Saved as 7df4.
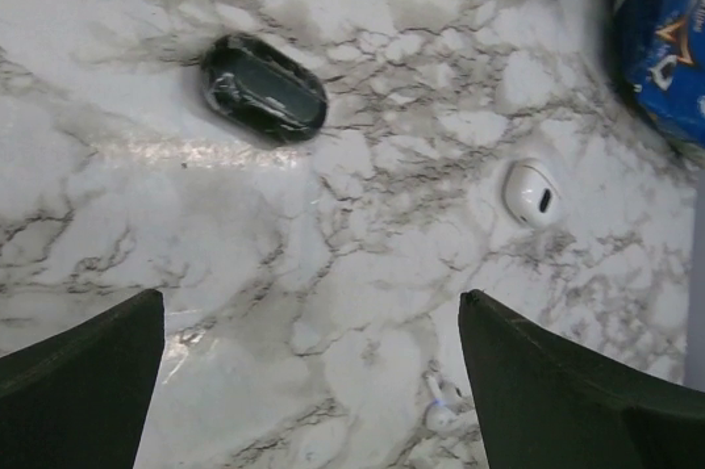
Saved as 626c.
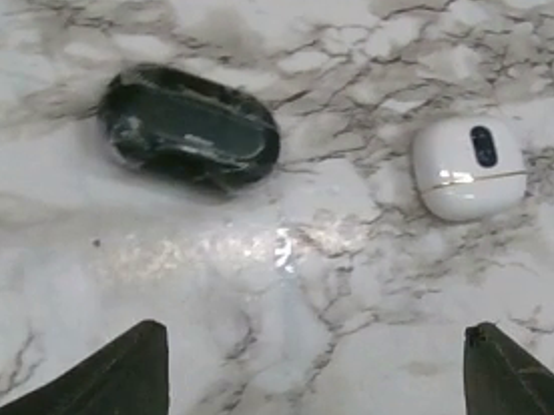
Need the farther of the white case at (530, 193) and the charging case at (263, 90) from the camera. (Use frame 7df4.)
white case
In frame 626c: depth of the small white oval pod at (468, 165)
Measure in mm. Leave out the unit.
339
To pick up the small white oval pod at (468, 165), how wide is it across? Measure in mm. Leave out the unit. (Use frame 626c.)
50
